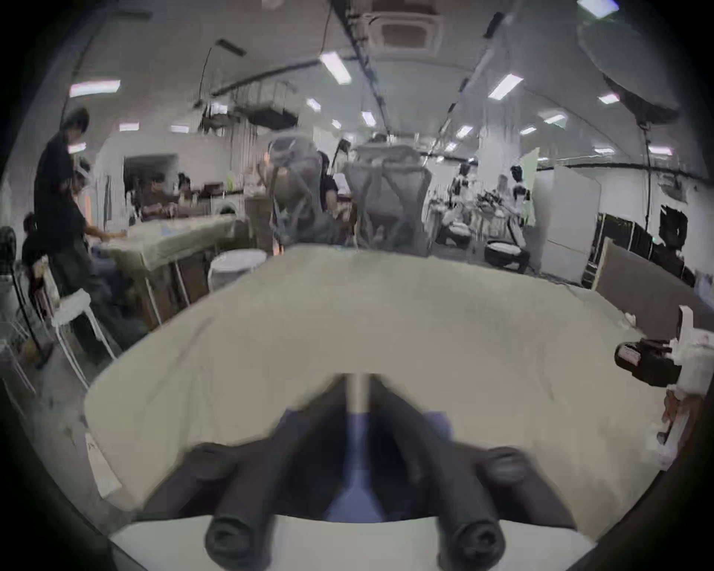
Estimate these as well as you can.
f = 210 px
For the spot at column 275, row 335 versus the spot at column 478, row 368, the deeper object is the spot at column 275, row 335.
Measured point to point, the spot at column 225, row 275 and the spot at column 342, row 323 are 701 mm apart.
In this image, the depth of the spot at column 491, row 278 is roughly 846 mm.
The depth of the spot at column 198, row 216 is 2103 mm.
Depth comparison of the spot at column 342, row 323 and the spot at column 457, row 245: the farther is the spot at column 457, row 245.
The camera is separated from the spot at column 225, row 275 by 866 mm.
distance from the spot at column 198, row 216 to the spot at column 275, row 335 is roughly 2675 mm
